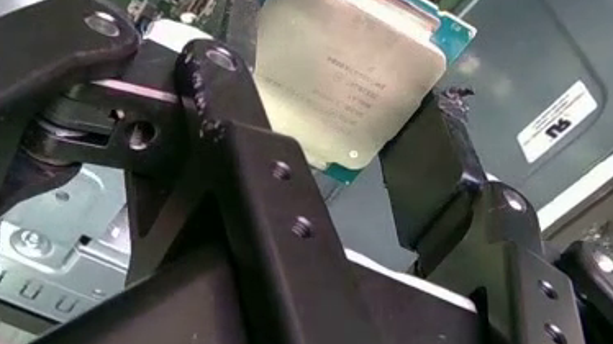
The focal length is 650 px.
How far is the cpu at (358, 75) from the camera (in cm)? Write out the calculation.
Actual size ≈ 4.2 cm
Edges: (258, 15), (415, 110)
Apparent size = √((415 − 258)² + (110 − 15)²) = 184 px
Depth = focal length × actual size / apparent size = 650 × 4.2 / 184 = 14.8 cm
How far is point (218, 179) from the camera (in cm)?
8.6
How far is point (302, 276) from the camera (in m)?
0.07
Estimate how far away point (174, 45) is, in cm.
12.0
